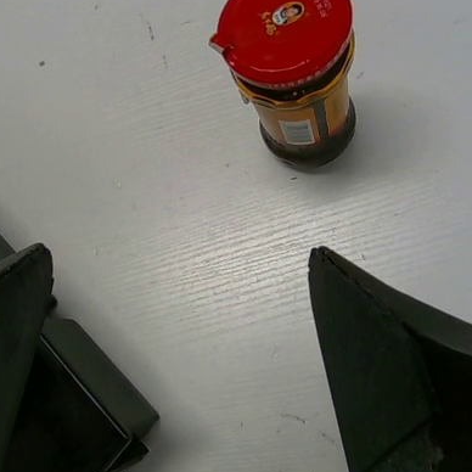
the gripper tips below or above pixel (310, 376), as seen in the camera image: above
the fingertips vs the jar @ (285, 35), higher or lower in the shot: lower
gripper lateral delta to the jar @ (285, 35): 4.6 cm to the right
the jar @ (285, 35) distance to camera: 22.7 cm
